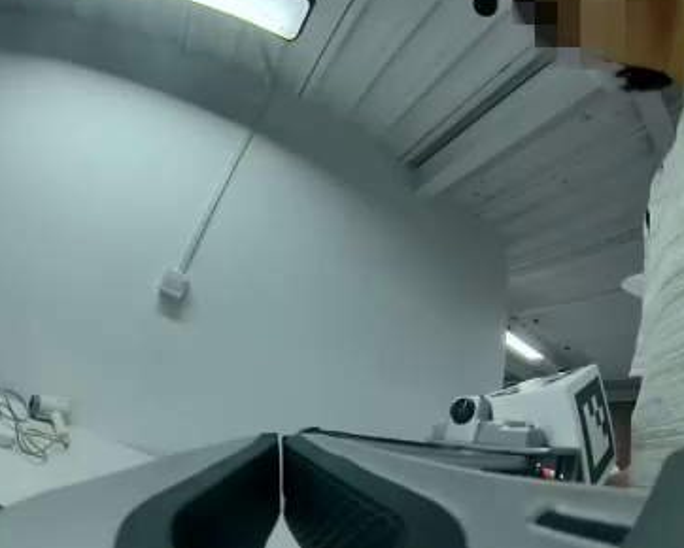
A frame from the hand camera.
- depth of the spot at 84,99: 85 cm.
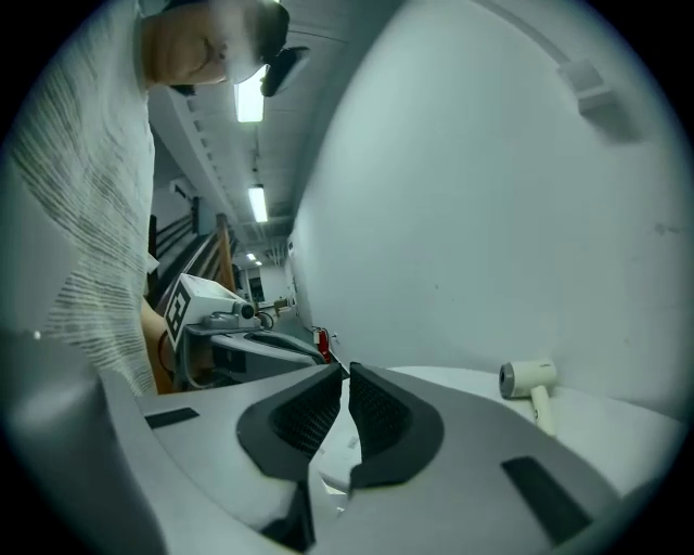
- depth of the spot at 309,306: 237 cm.
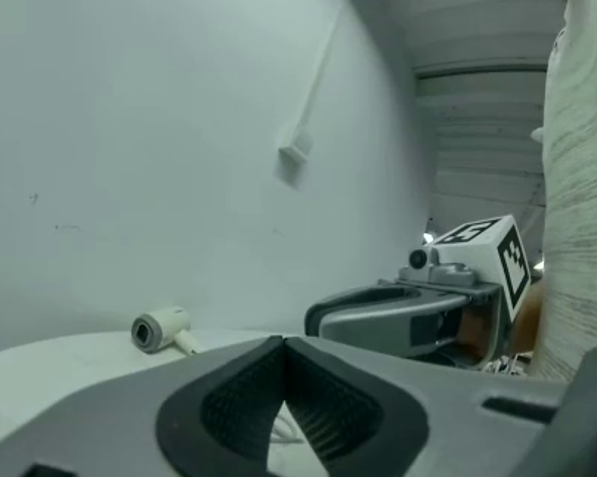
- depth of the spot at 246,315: 64 cm.
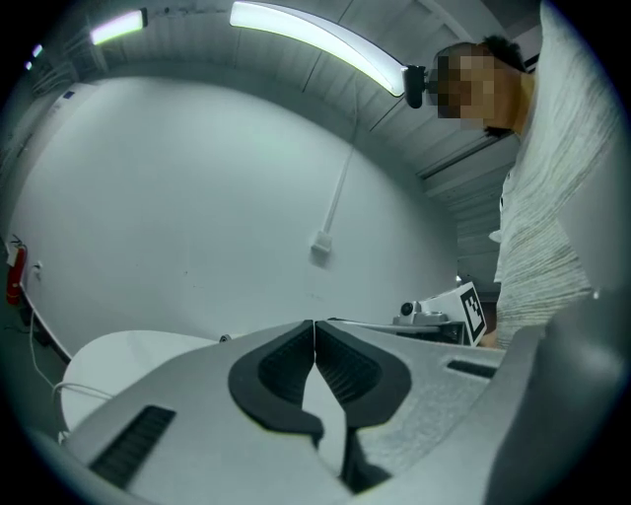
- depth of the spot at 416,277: 108 cm.
